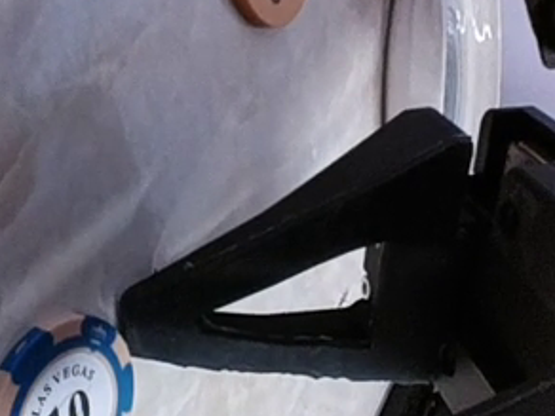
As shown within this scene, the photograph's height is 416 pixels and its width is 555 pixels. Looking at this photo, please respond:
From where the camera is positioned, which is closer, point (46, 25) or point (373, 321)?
point (46, 25)

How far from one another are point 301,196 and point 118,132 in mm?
38

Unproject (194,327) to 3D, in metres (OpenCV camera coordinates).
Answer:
(-0.016, 0.024, 0.133)

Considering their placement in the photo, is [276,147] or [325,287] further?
[325,287]

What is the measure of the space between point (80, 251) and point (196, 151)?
0.042 m

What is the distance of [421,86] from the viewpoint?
256mm

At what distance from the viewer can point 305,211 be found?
0.425 feet

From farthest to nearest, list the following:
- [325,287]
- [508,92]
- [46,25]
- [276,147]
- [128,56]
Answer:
[508,92] > [325,287] > [276,147] > [128,56] > [46,25]

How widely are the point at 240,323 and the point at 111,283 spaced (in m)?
0.029

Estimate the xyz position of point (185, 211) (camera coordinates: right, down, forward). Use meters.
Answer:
(-0.021, 0.001, 0.149)

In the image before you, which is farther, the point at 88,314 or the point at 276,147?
the point at 276,147

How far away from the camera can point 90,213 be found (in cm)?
12.0

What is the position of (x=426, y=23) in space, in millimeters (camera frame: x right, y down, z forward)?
(58, -71, 250)

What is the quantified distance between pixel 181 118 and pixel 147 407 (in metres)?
0.065

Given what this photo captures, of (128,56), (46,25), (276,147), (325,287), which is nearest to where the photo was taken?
(46,25)

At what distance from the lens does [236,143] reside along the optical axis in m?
0.167

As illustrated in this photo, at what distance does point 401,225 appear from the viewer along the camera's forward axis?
0.136 metres

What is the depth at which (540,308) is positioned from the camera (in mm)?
124

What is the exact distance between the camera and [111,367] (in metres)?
0.129

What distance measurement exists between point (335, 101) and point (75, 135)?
12.7 centimetres

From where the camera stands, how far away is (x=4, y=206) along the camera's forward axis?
0.101 meters

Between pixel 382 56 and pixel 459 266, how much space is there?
0.475 ft

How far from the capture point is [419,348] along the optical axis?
0.153 m
